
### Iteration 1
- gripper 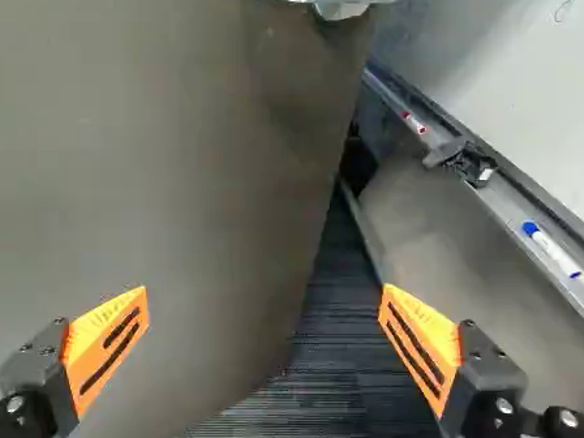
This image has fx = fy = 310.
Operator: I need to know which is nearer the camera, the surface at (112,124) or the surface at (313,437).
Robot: the surface at (112,124)
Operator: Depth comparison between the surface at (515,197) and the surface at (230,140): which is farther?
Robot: the surface at (515,197)
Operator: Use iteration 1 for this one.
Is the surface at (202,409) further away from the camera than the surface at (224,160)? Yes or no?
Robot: yes
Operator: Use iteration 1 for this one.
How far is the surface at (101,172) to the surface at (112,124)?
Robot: 4.9 centimeters

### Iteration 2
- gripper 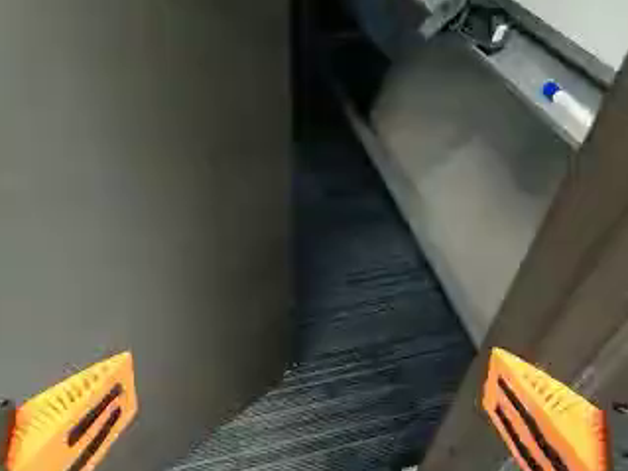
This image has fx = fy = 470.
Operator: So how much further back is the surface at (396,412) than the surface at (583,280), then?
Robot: 77.4 centimeters
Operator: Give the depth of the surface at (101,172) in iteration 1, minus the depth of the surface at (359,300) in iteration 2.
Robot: -95.9 centimeters
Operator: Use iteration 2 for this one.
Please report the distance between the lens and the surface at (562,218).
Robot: 27.6 centimeters

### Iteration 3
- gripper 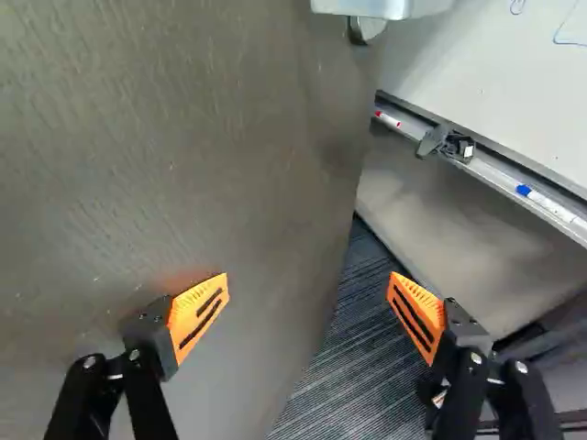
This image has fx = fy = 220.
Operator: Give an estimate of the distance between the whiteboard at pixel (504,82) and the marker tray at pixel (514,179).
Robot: 21.6 centimeters
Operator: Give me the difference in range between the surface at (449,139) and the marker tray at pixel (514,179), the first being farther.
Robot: 9.6 centimeters

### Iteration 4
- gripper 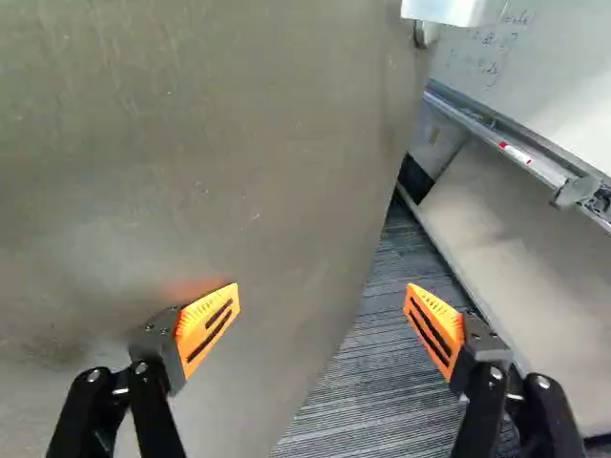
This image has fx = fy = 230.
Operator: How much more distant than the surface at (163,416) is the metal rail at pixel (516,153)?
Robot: 57.6 centimeters
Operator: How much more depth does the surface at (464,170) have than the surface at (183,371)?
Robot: 102.0 centimeters
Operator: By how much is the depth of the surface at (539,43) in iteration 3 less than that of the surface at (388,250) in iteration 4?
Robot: 89.0 centimeters

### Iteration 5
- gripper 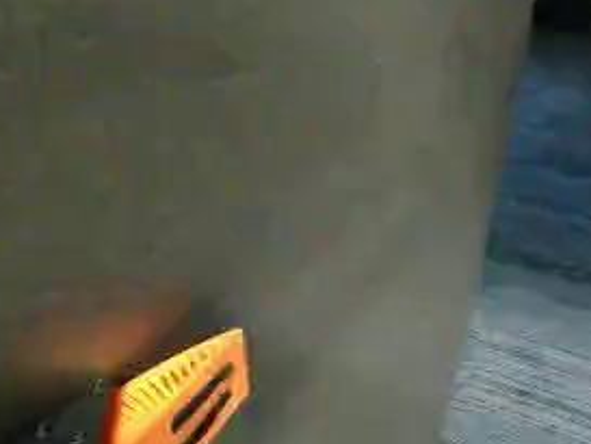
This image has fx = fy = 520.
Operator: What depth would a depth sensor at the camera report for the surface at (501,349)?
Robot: 109.1 centimeters
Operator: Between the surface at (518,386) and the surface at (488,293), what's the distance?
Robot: 25.6 centimeters

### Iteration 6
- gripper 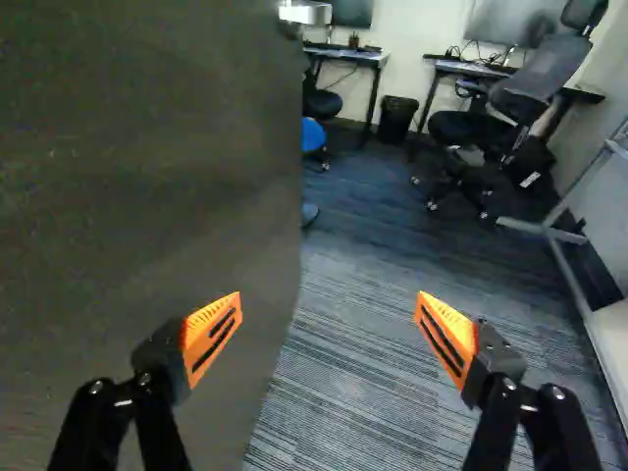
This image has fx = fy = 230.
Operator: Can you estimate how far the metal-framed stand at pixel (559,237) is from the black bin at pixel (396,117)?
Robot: 172.9 centimeters
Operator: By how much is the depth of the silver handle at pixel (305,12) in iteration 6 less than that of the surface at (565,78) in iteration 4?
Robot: 20.1 centimeters
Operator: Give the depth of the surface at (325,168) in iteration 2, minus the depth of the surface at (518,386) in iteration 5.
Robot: 61.7 centimeters
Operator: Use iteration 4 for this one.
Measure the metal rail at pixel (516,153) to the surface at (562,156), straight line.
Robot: 10.8 centimeters
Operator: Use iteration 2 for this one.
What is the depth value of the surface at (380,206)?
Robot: 150.5 centimeters
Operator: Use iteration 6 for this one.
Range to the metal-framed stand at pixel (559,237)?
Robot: 146.6 centimeters
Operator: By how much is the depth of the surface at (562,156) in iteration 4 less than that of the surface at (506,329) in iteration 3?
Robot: 19.8 centimeters
